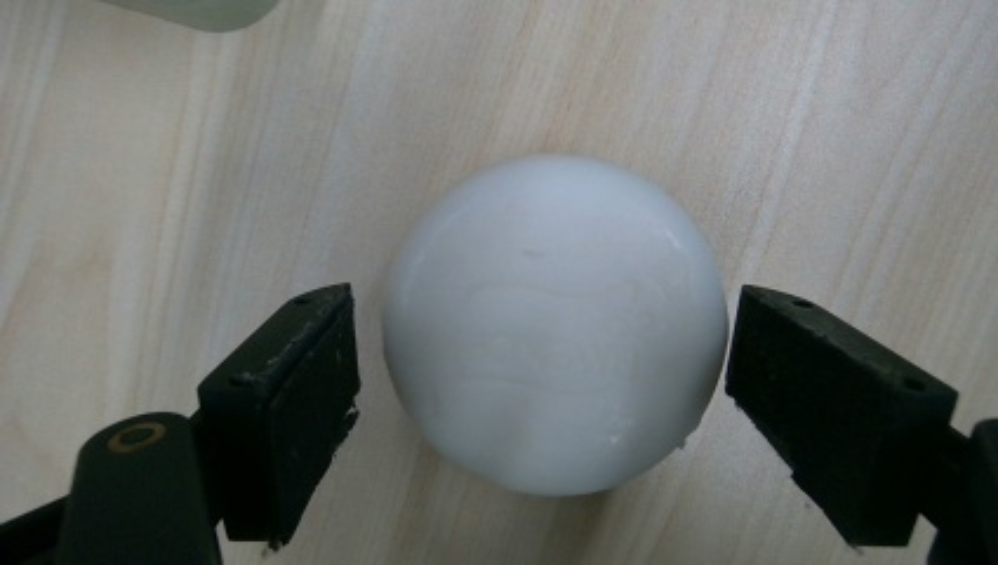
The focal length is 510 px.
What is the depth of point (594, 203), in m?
0.088
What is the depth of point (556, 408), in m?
0.091
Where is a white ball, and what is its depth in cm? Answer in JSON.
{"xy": [556, 321], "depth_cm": 8.9}
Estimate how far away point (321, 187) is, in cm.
12.6
